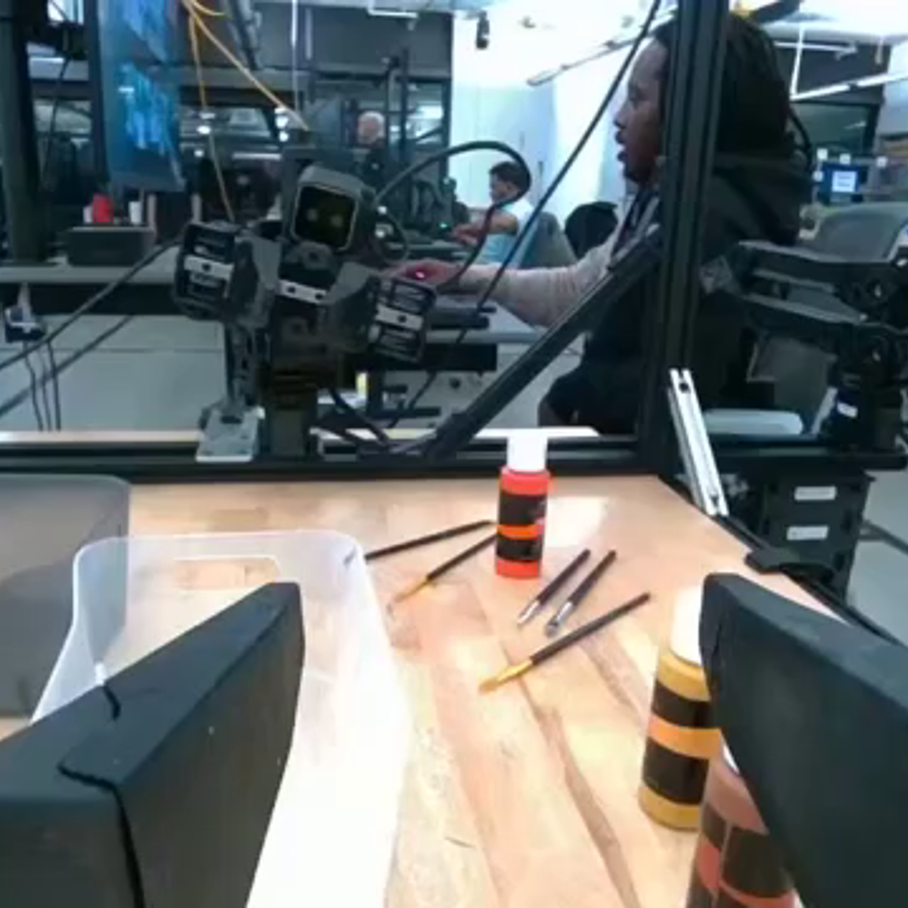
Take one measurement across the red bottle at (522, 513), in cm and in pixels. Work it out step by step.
Actual span: about 10.1 cm
Endpoints: (518, 575), (528, 432)
Span in the image = sqrt((528 - 518)^2 + (575 - 432)^2) = 143 px
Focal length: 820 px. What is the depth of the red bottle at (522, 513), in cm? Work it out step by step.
Distance = focal length * actual span / span in the image = 820 * 10.1 / 143 = 57.9 cm
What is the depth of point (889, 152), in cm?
449.9
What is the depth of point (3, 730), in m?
0.395
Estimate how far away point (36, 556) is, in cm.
50.9
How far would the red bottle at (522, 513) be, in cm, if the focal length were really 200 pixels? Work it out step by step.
Distance = focal length * actual span / span in the image = 200 * 10.1 / 143 = 14.1 cm
